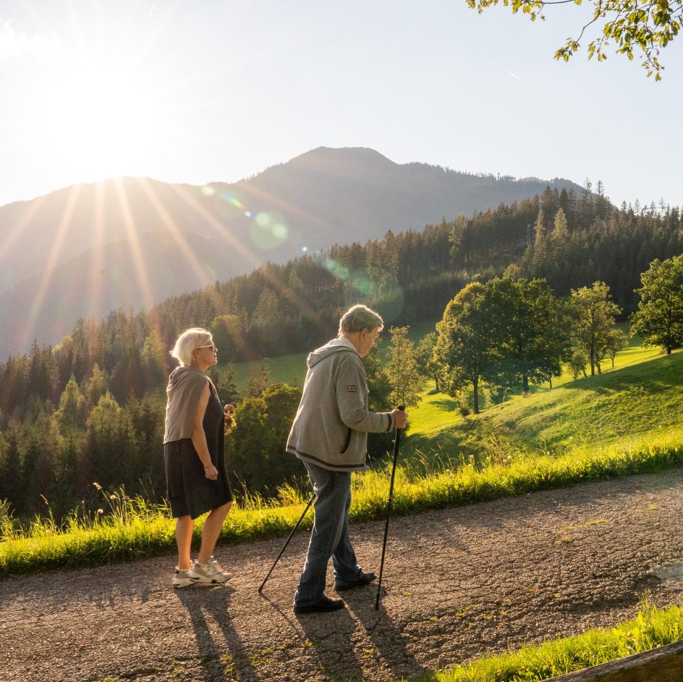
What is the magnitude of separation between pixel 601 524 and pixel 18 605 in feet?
20.6

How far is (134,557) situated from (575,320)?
187 ft

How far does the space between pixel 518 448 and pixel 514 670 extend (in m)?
25.9

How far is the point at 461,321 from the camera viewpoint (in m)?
54.1

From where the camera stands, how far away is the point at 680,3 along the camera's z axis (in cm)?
741

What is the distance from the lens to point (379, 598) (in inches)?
216

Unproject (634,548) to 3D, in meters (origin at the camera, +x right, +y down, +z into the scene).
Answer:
(3.05, 2.16, 6.29)

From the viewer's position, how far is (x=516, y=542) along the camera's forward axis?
676cm

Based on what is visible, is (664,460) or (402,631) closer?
(402,631)

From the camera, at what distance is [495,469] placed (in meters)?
9.66

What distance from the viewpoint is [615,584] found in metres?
5.50

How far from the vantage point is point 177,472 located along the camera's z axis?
627cm

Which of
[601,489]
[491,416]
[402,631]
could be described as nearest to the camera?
[402,631]

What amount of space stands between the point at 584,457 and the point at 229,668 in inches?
291

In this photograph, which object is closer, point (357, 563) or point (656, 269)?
point (357, 563)

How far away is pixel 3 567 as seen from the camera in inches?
269

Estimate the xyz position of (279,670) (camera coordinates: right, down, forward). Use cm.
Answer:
(-44, 235, 437)

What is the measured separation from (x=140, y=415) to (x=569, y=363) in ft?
144

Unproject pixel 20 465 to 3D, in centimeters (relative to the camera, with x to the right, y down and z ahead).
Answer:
(-3183, 1240, 6089)

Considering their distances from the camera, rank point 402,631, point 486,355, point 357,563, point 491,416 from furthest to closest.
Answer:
1. point 486,355
2. point 491,416
3. point 357,563
4. point 402,631

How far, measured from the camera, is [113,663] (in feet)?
15.1

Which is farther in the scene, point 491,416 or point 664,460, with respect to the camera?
point 491,416

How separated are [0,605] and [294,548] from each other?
2975mm
